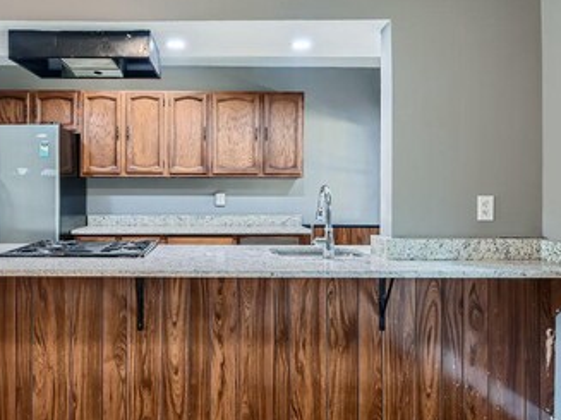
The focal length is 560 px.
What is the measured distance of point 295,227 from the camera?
15.6 feet

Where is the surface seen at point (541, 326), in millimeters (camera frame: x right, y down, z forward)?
(1155, 520, 2689)

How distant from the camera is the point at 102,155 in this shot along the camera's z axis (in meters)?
4.36

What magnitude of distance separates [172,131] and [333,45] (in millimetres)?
1734

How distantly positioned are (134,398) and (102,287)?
0.52 meters

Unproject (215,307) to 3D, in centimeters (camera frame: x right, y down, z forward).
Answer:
(-30, 43, 249)

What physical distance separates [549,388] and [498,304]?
440 mm

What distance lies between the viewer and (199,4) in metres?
2.60

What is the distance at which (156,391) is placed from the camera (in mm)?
2476

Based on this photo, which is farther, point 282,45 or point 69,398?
point 282,45

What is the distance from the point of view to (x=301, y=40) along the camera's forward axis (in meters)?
3.02

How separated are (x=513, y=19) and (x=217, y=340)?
2.02 metres

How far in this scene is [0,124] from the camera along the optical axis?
4159 millimetres

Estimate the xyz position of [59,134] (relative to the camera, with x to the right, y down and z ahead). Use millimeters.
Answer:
(-1567, -533, 3803)

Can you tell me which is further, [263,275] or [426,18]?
[426,18]

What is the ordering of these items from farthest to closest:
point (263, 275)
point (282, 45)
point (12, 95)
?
1. point (12, 95)
2. point (282, 45)
3. point (263, 275)

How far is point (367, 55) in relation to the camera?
135 inches

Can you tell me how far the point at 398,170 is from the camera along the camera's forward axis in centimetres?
270

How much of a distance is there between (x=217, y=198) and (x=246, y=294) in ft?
7.69

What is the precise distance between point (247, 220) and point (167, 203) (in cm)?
71

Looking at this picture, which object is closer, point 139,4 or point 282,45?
point 139,4

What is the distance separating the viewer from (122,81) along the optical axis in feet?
14.6

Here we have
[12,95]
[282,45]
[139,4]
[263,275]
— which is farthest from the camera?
[12,95]
